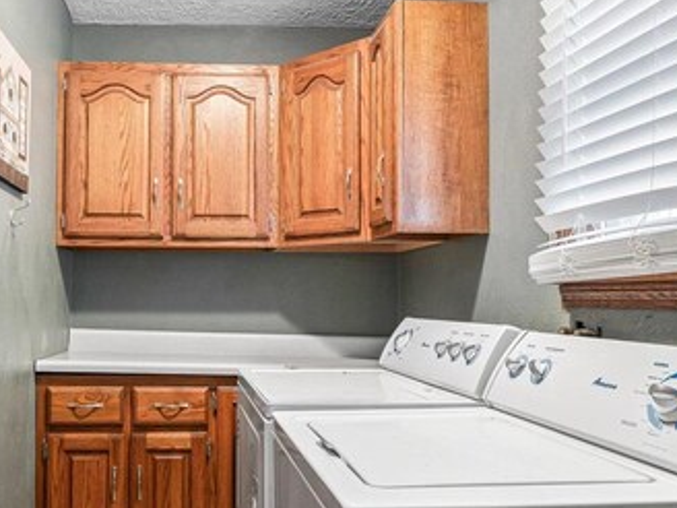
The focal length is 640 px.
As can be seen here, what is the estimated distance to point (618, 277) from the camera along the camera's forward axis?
5.09ft

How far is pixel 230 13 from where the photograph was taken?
2.99 metres

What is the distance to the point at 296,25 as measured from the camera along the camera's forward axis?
10.4 ft

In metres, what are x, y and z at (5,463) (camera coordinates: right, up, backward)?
(-1.06, -0.66, -1.83)

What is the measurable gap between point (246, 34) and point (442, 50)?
1.18 meters

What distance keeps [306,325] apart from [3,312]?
1597 millimetres

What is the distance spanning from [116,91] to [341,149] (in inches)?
39.5

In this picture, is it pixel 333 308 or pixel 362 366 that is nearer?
pixel 362 366

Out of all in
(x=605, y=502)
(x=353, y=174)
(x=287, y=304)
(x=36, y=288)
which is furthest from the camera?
(x=287, y=304)

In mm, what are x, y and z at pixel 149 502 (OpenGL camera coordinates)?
(-720, -954, -2292)

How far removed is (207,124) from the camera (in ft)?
9.20

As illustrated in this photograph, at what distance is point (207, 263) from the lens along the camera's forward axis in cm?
305

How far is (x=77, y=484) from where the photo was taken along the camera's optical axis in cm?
223

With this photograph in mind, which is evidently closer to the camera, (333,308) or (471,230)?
(471,230)

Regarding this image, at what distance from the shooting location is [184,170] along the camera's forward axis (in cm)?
276

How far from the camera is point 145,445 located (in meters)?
2.30

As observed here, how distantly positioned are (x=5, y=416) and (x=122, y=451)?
571 millimetres

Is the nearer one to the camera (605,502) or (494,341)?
(605,502)

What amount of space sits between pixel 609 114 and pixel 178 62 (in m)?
2.03

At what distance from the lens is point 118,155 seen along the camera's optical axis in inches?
106

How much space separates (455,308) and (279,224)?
0.83 metres

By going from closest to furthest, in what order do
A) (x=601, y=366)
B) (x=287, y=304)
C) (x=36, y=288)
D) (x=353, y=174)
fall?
(x=601, y=366)
(x=36, y=288)
(x=353, y=174)
(x=287, y=304)

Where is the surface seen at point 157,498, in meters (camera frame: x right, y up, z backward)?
(-0.69, -0.94, -2.30)
